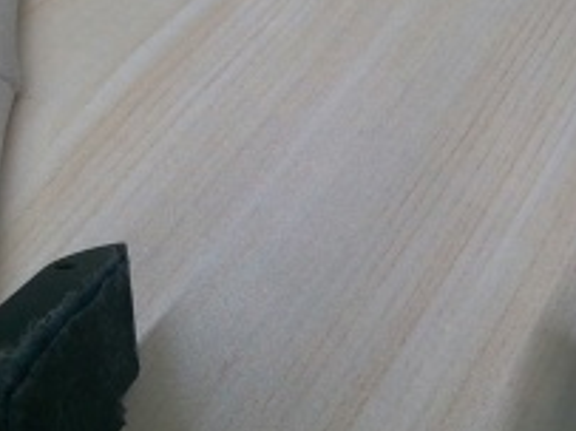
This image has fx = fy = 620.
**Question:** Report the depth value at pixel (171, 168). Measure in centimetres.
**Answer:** 12.6 cm

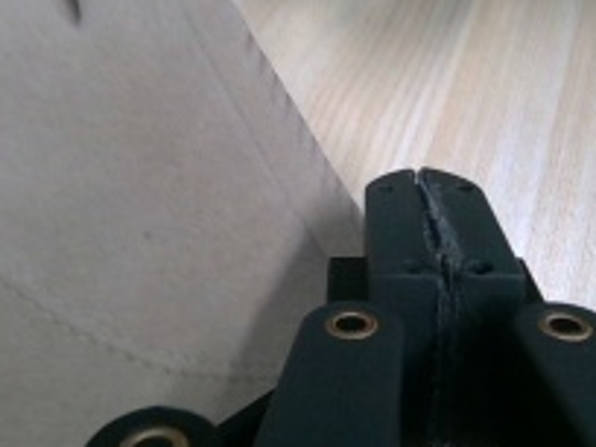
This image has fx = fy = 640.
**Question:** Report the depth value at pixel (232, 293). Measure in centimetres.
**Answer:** 10.5 cm

